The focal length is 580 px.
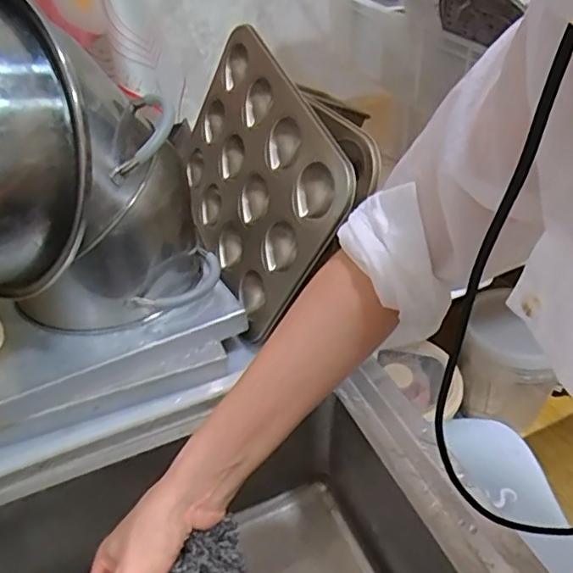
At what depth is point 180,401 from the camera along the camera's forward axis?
0.619 meters

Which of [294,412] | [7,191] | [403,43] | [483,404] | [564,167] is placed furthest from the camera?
[483,404]

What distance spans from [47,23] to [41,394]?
1.155ft

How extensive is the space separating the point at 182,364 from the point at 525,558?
1.266 feet

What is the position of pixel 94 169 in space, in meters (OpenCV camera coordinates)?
(-0.177, -0.108, 0.534)

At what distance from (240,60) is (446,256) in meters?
0.478

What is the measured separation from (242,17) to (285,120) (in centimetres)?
58.2

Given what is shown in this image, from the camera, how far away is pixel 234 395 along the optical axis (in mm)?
394

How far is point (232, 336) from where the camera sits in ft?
2.252

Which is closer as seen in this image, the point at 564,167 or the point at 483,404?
the point at 564,167

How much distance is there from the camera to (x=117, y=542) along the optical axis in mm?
368

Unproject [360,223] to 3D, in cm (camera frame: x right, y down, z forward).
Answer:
(5.4, -4.6, 42.2)

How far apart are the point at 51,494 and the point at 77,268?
22.7 cm

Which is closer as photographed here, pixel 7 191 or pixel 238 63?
pixel 7 191

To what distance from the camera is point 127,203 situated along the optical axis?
0.586 m

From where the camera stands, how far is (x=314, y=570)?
0.696 m

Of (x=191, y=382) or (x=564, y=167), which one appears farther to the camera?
(x=191, y=382)

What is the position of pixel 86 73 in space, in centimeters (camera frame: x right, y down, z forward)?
(-18.9, -20.2, 54.9)

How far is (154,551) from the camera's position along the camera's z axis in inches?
13.88

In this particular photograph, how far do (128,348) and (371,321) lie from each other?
31.8 cm

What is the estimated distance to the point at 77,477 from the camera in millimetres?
575

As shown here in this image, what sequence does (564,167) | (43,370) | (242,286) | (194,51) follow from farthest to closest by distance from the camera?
(194,51) > (242,286) > (43,370) > (564,167)

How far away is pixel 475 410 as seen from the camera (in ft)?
4.788
